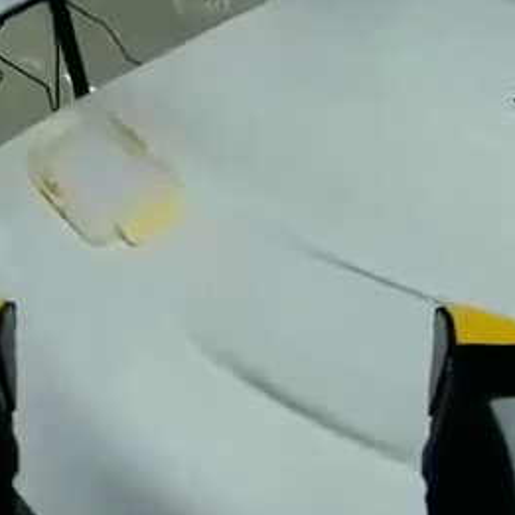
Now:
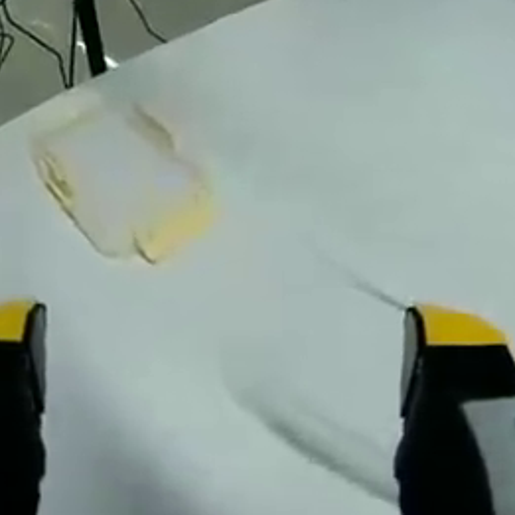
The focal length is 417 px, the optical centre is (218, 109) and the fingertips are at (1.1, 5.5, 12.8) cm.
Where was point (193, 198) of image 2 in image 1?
[168, 194]
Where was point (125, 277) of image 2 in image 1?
[109, 262]
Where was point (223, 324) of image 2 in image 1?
[198, 295]
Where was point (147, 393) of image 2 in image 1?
[131, 357]
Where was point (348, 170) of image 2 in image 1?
[309, 161]
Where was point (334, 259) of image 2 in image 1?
[301, 237]
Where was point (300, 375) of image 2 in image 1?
[272, 336]
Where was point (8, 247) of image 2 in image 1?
[5, 247]
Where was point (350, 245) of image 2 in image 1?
[316, 225]
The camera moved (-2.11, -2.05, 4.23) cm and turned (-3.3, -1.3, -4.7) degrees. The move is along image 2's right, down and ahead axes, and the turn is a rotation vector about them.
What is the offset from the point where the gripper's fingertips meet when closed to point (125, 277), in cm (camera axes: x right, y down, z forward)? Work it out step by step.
Same point in image 1: (109, 262)
Lens distortion: large, but it has little effect on this depth
With the camera's turn undone = (109, 262) rotated by (3.3, 1.3, 4.7) degrees = (110, 226)
Parallax in y = 226 - 277 = -51 px
Pixels from centre = 226 - 109 = 117 px
Depth = (focal length * move down - pixels from centre * move ahead) / parallax = (417 * (-2.05) - 117 * 4.23) / (-51) = (-854.85 - 494.91) / (-51) = -1349.76 / (-51) = 26.5 cm
Right of the camera ≈ -6.4 cm
Down from the camera ≈ 11.5 cm
Offset = (right, down, depth) - fingertips = (-6.4, 11.5, 26.5) - (1.1, 5.5, 12.8) = (-7.5, 6.0, 13.7) cm
Is that point where the fingertips would close? no
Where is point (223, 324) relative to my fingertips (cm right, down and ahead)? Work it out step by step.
Same point in image 1: (198, 295)
Lens distortion: too large to triangulate
Depth ≈ 22.9 cm
Right of the camera ≈ 0.3 cm
Down from the camera ≈ 13.0 cm
Offset = (right, down, depth) - fingertips = (0.3, 13.0, 22.9) - (1.1, 5.5, 12.8) = (-0.8, 7.5, 10.1) cm
Is that point where the fingertips would close? no
